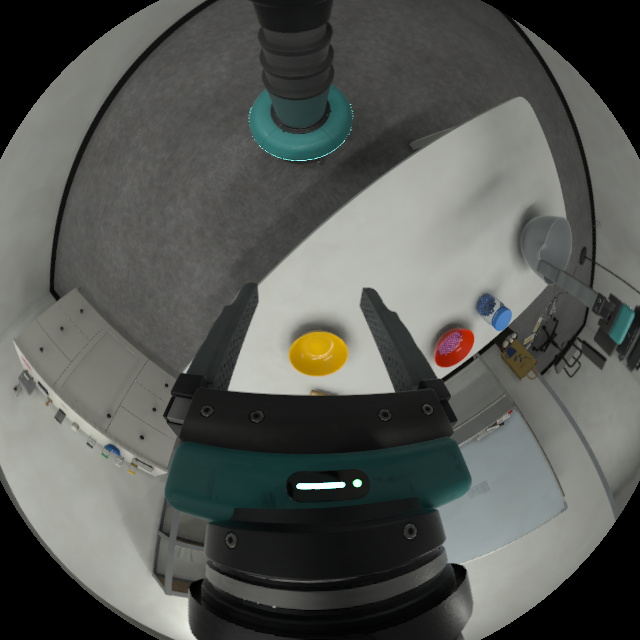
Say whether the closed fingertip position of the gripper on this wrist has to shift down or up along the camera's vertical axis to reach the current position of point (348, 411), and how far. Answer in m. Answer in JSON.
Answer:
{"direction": "down", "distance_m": 0.047}

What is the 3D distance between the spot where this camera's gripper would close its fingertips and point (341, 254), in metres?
0.258

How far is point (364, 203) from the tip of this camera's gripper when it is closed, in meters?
0.276

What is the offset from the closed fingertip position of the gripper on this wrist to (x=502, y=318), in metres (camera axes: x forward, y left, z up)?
(0.224, -0.449, -0.016)

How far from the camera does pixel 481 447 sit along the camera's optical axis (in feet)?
3.127

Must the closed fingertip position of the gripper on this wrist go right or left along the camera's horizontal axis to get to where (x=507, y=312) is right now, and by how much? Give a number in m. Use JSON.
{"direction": "right", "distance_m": 0.460}

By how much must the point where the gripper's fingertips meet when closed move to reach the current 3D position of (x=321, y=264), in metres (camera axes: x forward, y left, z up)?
(0.239, -0.011, 0.087)

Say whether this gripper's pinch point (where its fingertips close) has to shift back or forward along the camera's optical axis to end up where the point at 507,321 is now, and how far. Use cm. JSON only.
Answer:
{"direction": "forward", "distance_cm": 23.1}

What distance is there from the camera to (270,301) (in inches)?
17.39

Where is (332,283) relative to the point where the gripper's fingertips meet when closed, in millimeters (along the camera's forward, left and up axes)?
(262, -33, 53)

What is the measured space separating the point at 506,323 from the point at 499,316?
0.050 metres

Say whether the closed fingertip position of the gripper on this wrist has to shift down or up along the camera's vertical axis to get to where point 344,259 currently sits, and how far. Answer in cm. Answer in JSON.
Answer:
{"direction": "up", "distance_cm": 9.6}

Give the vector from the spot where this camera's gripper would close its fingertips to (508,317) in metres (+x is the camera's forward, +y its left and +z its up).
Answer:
(0.224, -0.474, -0.014)

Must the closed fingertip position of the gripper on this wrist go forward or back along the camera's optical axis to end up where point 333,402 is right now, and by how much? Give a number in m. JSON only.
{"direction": "back", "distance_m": 0.106}

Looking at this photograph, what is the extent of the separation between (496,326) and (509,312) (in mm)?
51

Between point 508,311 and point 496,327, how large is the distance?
0.167 feet

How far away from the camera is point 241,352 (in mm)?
511

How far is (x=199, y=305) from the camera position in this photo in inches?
49.16

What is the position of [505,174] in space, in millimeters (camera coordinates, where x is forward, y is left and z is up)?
(287, -436, 342)

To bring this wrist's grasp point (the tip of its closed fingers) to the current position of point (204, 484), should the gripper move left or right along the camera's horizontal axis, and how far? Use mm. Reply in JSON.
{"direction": "left", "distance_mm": 19}
